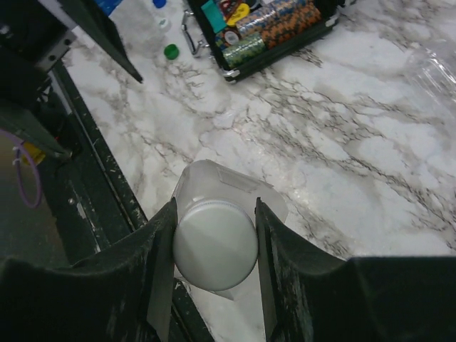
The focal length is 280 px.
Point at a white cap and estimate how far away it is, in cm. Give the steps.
Location: (216, 241)
Opposite edges: (215, 200), (215, 291)
Size in the image = 291 - 200 = 91 px
Physical size: about 4.0 cm
Distance = focal length * physical size / size in the image = 280 * 4.0 / 91 = 12.3 cm
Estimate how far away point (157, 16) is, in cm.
61.6
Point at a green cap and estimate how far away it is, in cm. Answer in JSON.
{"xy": [172, 51], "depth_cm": 55.3}
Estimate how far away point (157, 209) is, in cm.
45.7
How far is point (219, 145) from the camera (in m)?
0.463
